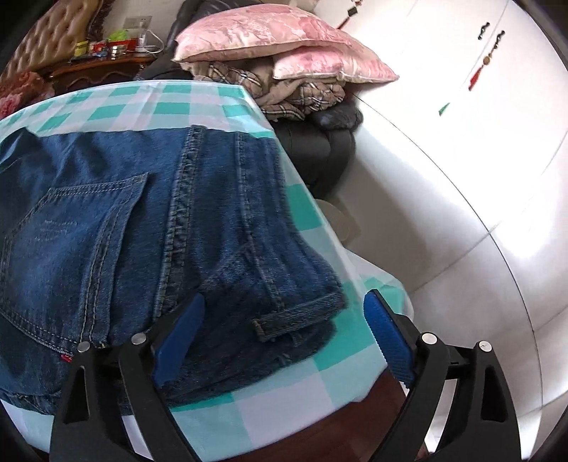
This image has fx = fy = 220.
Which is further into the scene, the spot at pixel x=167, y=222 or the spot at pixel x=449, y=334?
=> The spot at pixel x=449, y=334.
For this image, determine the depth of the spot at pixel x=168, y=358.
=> 6.2 cm.
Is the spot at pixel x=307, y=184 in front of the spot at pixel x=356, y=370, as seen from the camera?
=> No.
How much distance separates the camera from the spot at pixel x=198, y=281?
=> 10.9 cm.
